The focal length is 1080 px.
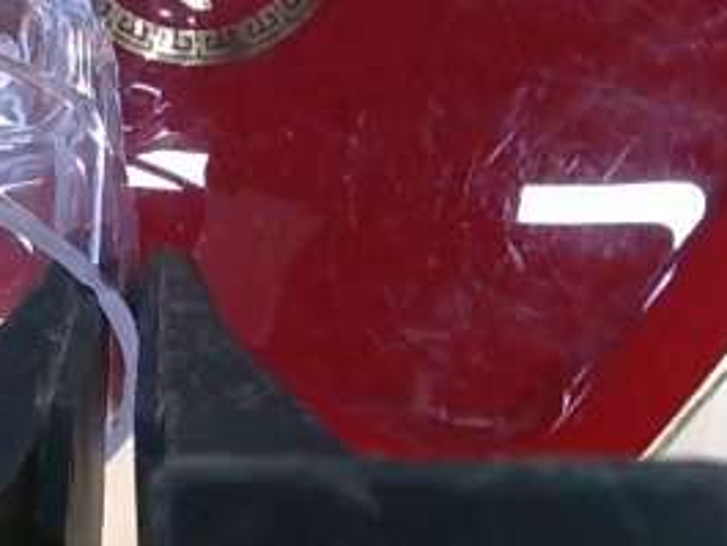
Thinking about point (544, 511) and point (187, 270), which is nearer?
point (544, 511)

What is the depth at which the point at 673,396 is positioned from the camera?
209 mm

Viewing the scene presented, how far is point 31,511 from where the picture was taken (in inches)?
2.70

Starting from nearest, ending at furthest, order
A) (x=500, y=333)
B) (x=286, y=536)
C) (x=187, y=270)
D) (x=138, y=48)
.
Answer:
(x=286, y=536) → (x=187, y=270) → (x=138, y=48) → (x=500, y=333)

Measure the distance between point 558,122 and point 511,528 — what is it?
17.0 cm

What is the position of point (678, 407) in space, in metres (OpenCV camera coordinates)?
(0.055, 0.023, 0.208)

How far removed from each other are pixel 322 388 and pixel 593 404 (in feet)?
0.17

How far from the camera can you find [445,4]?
0.19m

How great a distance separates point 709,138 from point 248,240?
0.09m

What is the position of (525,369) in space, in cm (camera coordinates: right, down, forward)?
(3.0, 1.8, 22.1)

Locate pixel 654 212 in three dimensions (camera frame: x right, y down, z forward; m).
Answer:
(0.052, -0.012, 0.208)

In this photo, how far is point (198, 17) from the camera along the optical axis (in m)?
0.19

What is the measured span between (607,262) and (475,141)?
0.03 m

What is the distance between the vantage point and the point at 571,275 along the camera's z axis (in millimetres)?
213

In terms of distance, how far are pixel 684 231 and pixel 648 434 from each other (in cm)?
3.8

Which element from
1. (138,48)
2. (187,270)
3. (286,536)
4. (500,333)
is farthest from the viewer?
(500,333)

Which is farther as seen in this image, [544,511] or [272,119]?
[272,119]

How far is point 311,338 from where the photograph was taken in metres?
0.22

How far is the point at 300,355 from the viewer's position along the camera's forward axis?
0.22m

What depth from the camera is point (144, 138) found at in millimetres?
198

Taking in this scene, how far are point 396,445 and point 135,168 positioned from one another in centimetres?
7.8

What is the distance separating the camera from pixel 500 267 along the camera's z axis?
212 millimetres

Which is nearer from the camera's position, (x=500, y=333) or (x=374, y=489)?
(x=374, y=489)
